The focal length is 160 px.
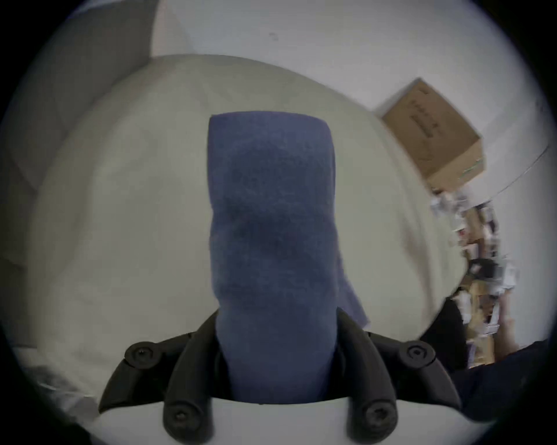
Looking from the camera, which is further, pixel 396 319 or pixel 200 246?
pixel 396 319

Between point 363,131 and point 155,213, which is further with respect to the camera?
point 363,131

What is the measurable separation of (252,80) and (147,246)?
0.56 m

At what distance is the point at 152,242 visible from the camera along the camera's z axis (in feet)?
0.53

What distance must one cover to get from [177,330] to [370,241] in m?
0.34

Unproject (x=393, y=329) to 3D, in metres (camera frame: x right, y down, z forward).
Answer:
(0.226, 0.209, 0.228)

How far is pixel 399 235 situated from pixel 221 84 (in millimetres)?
632

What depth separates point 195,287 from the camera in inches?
6.44

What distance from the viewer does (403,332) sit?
232 millimetres

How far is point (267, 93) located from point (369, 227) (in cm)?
45.8

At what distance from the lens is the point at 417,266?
327 mm

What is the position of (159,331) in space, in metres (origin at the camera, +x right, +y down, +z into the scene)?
(-0.136, 0.124, 0.127)

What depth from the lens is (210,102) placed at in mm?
292

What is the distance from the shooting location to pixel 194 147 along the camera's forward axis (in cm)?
23.2

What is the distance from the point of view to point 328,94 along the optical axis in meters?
0.61

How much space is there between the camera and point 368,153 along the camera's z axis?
0.45 m

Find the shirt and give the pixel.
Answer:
(271, 229)

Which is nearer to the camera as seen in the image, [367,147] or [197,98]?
[197,98]

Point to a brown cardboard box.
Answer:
(433, 138)
